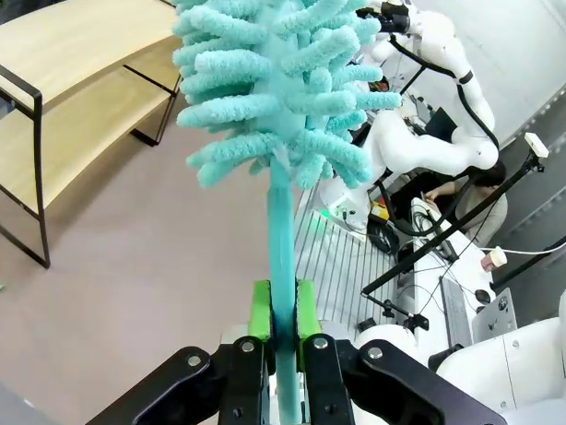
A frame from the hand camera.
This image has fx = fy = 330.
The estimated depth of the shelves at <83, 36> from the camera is 0.350 m.
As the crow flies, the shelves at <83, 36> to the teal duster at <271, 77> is 0.410 m.
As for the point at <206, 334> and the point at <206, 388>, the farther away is the point at <206, 334>.
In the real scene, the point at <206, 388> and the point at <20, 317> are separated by 0.519 m, point to point.
